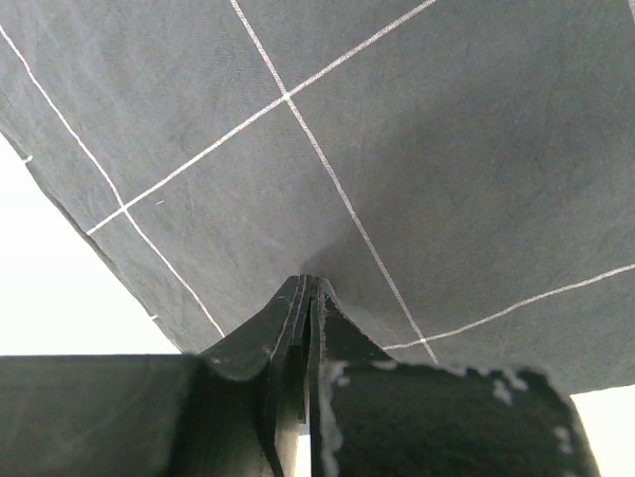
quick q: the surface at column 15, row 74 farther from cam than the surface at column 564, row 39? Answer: Yes
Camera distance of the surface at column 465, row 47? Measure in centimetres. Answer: 11
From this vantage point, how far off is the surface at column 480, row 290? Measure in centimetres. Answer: 14
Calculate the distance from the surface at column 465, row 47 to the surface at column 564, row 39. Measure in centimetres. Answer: 2
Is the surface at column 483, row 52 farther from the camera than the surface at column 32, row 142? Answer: No
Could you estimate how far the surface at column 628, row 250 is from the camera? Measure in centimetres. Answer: 12
